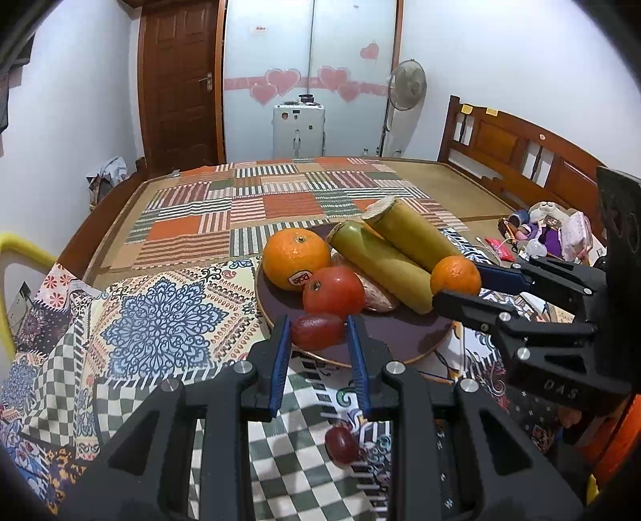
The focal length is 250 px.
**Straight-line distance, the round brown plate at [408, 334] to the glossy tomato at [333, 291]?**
about 7.8 cm

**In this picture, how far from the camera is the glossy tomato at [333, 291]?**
about 17.5 cm

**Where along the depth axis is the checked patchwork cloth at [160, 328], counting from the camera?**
about 19.4 cm

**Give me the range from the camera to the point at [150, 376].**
about 15.2 cm

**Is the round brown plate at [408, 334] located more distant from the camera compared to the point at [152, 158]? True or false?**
false

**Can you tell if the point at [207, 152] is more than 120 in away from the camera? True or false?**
false

